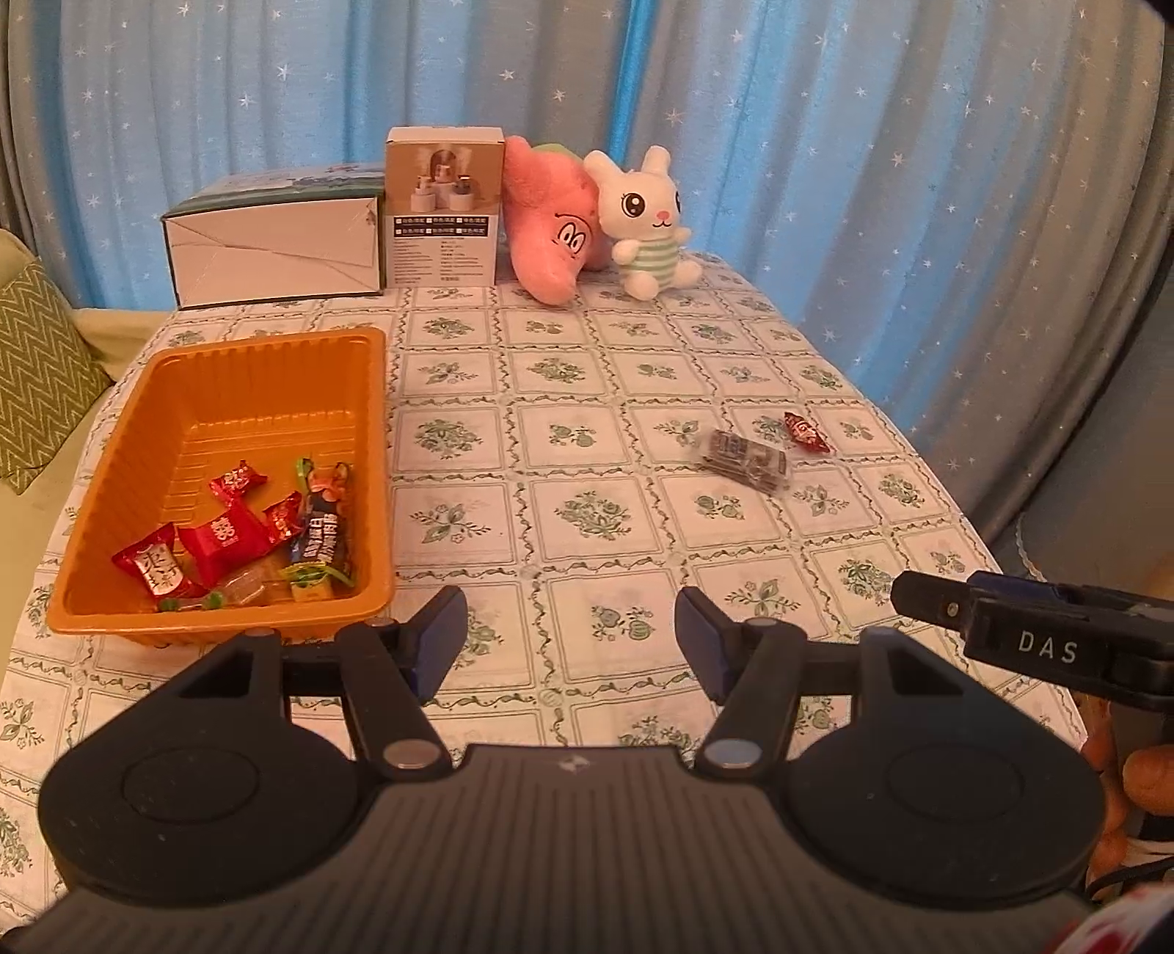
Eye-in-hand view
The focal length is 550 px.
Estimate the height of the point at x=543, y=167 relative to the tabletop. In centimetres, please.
14.3
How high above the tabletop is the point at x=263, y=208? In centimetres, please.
11.9
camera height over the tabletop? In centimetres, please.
29.0
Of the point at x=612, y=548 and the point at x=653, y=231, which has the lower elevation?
point at x=612, y=548
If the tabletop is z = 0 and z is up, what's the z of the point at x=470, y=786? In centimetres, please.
22.5
